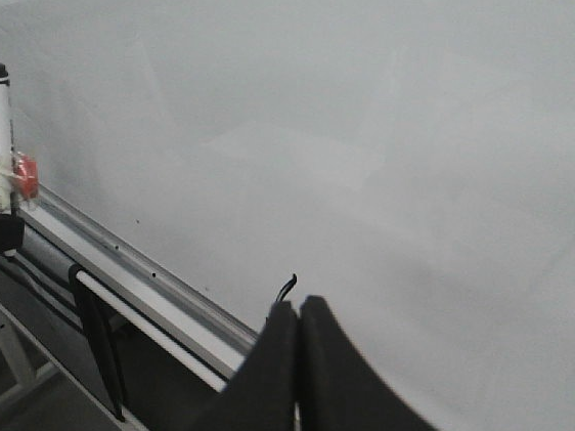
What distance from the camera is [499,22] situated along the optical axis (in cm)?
14.7

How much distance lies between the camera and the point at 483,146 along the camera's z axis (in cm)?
16.9

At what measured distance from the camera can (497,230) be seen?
182 millimetres

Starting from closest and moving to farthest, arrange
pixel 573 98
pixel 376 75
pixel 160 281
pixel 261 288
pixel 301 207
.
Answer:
pixel 573 98, pixel 376 75, pixel 301 207, pixel 261 288, pixel 160 281

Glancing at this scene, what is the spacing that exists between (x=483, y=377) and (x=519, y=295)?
5.4 cm

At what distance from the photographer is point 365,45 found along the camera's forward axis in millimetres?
182

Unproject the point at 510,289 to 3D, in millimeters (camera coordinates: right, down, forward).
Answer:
(85, 28, 191)

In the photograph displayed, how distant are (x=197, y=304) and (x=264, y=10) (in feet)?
0.746

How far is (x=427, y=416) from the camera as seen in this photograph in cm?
26.4

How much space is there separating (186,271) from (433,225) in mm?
211

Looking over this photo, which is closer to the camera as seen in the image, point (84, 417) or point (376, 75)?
point (376, 75)

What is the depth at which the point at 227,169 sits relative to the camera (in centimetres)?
27.2

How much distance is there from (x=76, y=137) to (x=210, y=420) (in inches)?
13.62

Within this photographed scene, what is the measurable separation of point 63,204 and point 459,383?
365 mm

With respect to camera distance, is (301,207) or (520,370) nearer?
(520,370)

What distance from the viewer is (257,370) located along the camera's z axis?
83 mm

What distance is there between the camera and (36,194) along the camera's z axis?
334 mm

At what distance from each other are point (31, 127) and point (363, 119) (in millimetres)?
327

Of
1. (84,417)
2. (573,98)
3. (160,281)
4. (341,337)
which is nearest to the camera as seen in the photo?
(341,337)

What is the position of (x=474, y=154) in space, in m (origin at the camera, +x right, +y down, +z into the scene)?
(0.065, -0.021, 0.173)

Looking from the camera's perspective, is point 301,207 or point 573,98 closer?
point 573,98

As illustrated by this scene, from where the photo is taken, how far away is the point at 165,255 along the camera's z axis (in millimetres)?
372

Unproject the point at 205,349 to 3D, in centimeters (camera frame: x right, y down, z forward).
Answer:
(-6.3, 10.3, 39.3)
